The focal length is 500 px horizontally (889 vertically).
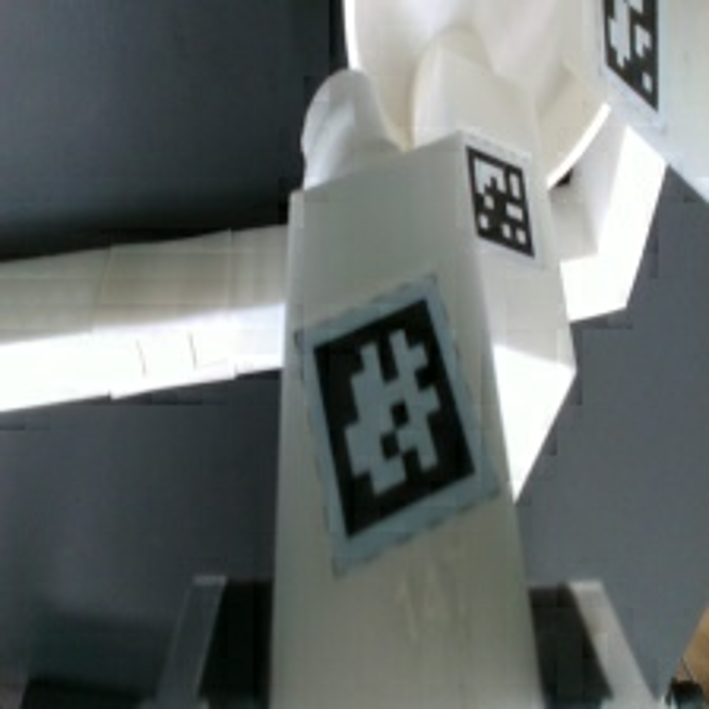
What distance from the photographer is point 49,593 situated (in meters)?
0.309

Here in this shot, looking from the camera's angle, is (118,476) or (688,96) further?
(118,476)

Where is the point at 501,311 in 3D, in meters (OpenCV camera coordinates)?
(0.039, -0.006, 0.138)

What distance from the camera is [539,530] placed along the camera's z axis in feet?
1.115

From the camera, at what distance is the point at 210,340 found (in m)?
0.202

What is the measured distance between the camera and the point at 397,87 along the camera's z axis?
18.4 centimetres

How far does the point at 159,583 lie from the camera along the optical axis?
0.318m

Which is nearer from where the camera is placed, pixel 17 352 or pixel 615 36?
pixel 615 36

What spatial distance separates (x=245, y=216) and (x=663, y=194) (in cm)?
19.5

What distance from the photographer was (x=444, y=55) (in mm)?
164

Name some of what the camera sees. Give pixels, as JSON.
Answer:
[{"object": "shared leg block", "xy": [397, 444]}]

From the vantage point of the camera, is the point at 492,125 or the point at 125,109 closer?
the point at 492,125

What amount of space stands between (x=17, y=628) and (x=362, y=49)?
0.312 metres

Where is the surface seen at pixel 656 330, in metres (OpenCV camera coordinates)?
(0.163, -0.006, 0.275)

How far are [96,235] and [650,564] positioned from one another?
38.5cm

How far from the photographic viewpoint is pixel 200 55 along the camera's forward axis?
0.188 metres

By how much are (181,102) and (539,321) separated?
140 mm

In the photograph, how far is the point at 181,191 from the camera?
209 mm
